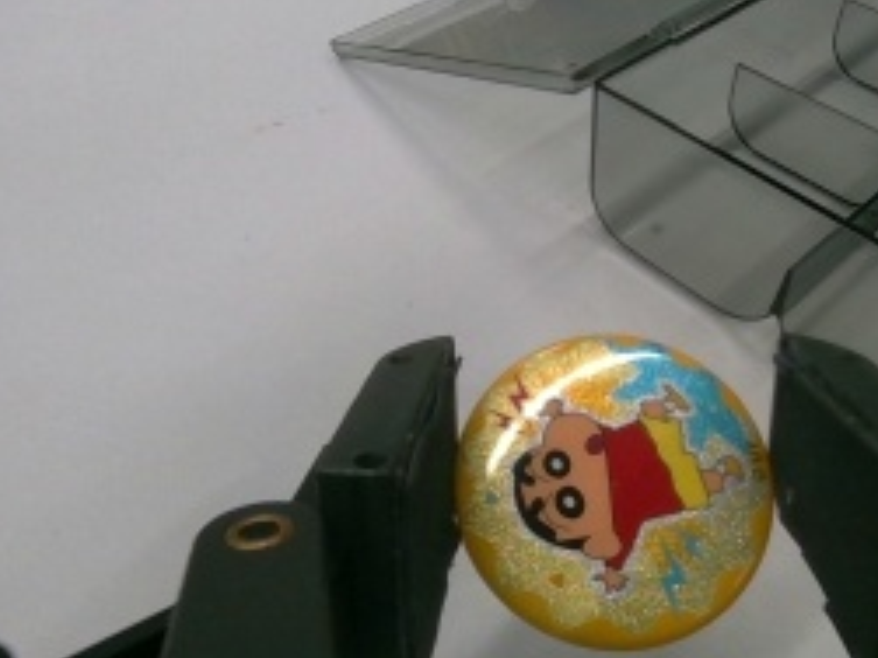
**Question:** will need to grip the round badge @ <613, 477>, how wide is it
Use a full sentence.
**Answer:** The estimated width of the round badge @ <613, 477> is 3.7 centimetres.

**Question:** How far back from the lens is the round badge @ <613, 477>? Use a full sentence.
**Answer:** From where the picture was taken, the round badge @ <613, 477> is about 8.9 centimetres away.

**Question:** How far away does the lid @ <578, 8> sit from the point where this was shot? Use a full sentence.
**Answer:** The lid @ <578, 8> has a depth from the camera of 29.0 centimetres.

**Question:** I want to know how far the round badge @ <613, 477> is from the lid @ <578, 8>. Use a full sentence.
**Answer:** The straight-line distance between the round badge @ <613, 477> and the lid @ <578, 8> is 25.0 centimetres.

